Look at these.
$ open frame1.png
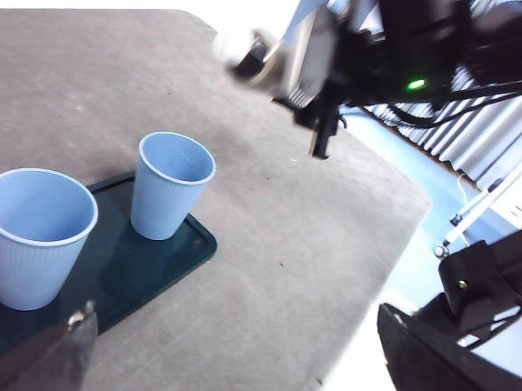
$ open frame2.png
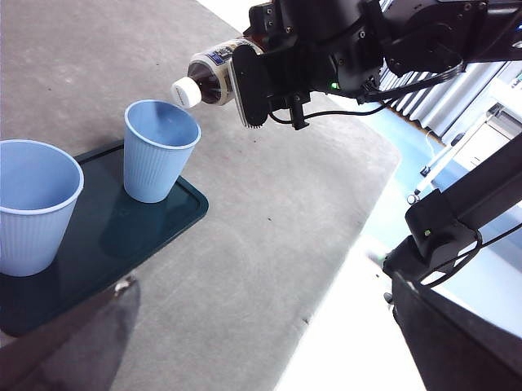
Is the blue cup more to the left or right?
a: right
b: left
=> b
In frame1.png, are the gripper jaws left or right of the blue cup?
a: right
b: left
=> a
